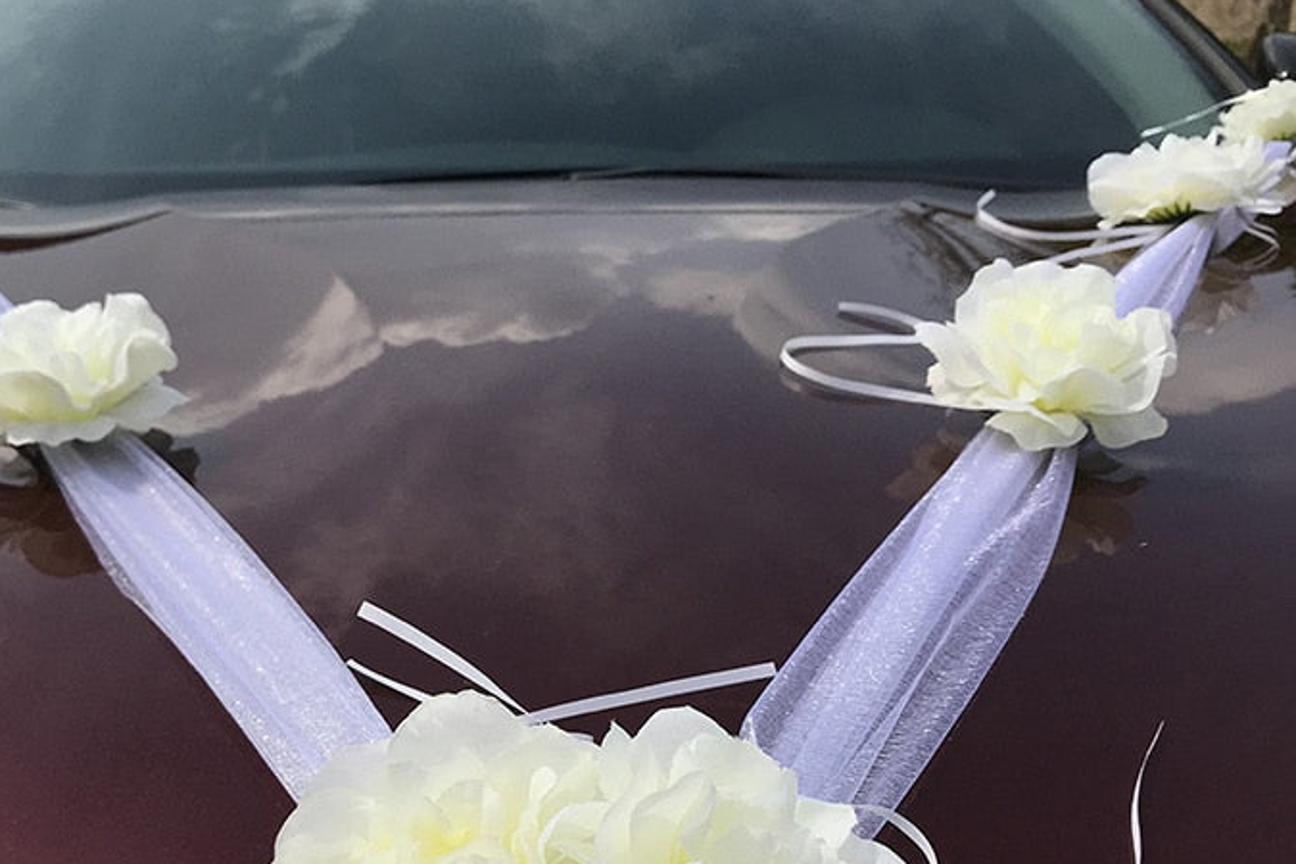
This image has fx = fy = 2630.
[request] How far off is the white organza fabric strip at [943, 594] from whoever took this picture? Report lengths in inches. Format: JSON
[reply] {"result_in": 32.3}
